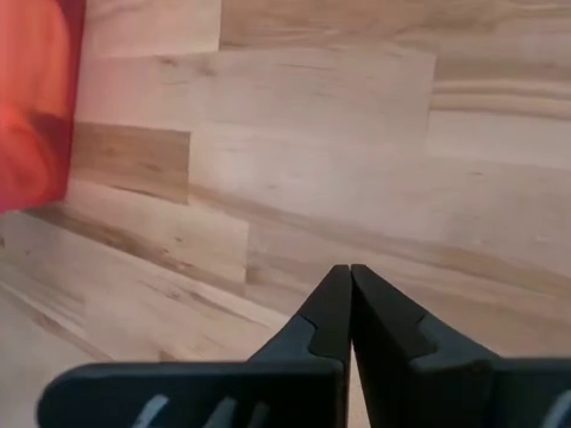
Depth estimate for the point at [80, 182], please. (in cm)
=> 30.8 centimetres
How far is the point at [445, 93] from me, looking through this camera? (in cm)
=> 14.3 centimetres
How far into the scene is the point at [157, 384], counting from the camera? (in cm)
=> 3.6 centimetres
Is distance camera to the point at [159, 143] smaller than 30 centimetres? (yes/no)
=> yes
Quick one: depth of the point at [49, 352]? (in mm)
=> 370 millimetres
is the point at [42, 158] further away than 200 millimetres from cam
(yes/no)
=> yes
